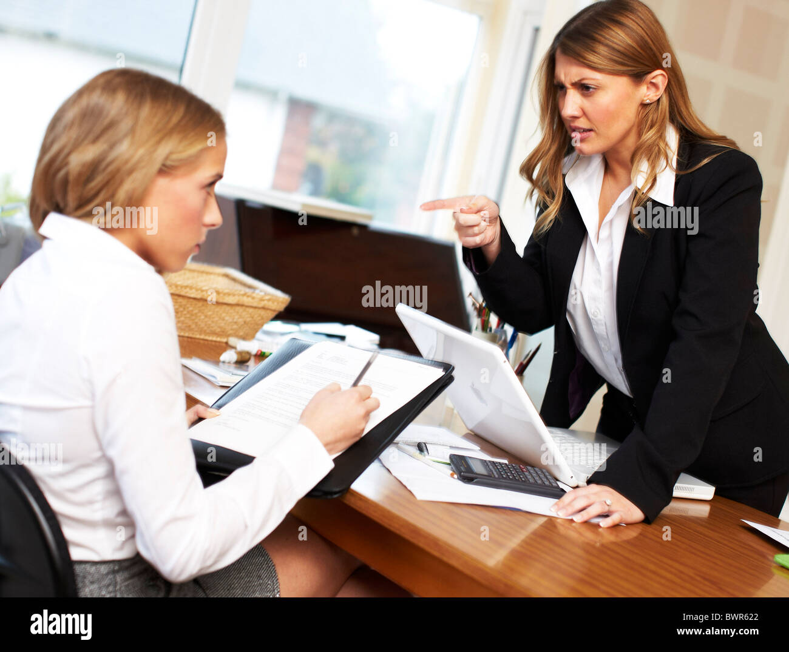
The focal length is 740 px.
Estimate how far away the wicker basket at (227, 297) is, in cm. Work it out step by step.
Opposite edges: (165, 282), (289, 299)
Actual span ≈ 32.1 cm
Apparent span = √((289 − 165)² + (299 − 282)²) = 125 px
Distance from the camera = focal length × actual span ÷ apparent span = 740 × 32.1 ÷ 125 = 190.0 cm
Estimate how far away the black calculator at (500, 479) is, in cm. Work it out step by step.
Opposite edges: (451, 469), (564, 489)
Actual span ≈ 17.9 cm
Apparent span = √((564 − 451)² + (489 − 469)²) = 115 px
Distance from the camera = focal length × actual span ÷ apparent span = 740 × 17.9 ÷ 115 = 115.2 cm
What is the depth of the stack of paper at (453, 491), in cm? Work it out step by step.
Opposite edges: (399, 480), (556, 500)
Actual span ≈ 23.4 cm
Apparent span = √((556 − 399)² + (500 − 480)²) = 158 px
Distance from the camera = focal length × actual span ÷ apparent span = 740 × 23.4 ÷ 158 = 109.6 cm
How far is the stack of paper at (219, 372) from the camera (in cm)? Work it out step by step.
Opposite edges: (182, 364), (248, 373)
Actual span ≈ 14.2 cm
Apparent span = √((248 − 182)² + (373 − 364)²) = 67 px
Distance from the camera = focal length × actual span ÷ apparent span = 740 × 14.2 ÷ 67 = 156.8 cm
